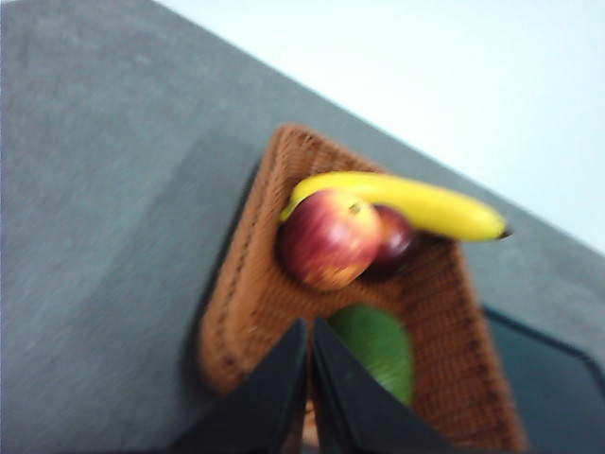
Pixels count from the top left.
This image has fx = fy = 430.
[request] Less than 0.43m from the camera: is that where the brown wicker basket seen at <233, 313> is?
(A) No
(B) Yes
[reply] B
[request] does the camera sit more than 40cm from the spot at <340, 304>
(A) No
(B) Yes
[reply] A
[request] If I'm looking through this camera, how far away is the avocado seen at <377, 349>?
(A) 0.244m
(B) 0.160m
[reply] A
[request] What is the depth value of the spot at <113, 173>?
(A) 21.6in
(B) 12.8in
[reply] B
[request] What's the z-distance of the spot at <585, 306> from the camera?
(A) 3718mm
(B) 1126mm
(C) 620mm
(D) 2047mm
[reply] C
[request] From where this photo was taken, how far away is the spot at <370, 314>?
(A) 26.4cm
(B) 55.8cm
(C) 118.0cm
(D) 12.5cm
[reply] A
